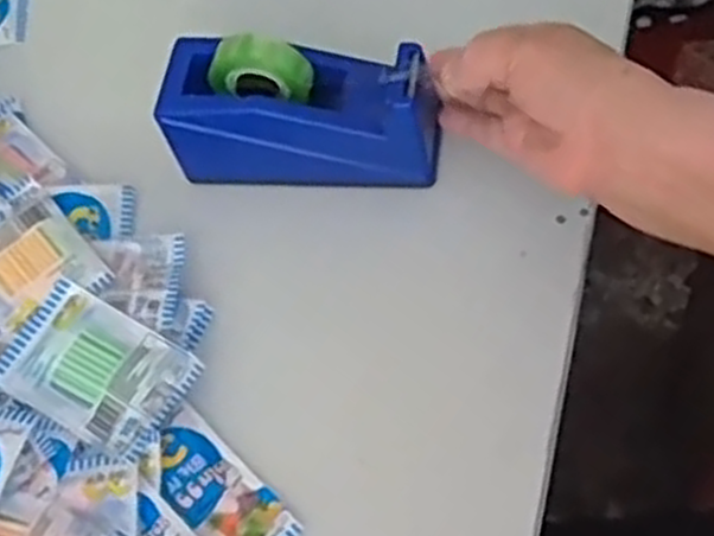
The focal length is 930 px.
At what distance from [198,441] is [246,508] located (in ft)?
0.14

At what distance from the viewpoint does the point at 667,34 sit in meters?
0.80

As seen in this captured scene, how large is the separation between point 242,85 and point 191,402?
0.560 ft

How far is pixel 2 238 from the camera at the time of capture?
53.6 centimetres

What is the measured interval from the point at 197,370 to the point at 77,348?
0.219ft

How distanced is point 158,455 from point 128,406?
0.101ft

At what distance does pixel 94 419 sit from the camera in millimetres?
471

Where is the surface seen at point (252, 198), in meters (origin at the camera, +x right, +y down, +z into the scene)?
(-0.061, -0.040, 0.540)

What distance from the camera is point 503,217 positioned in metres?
0.51

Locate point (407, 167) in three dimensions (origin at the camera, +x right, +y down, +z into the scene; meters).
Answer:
(0.028, -0.056, 0.515)

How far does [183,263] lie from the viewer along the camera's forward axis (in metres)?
0.52

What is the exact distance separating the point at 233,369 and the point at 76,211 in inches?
5.71

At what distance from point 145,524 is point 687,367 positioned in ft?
2.88

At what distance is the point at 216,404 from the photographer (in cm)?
48.2

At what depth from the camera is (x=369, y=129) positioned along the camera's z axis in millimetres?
499

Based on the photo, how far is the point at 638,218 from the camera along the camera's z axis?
438 mm

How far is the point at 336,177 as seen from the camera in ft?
1.74

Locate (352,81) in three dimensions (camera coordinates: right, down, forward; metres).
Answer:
(-0.002, -0.102, 0.506)
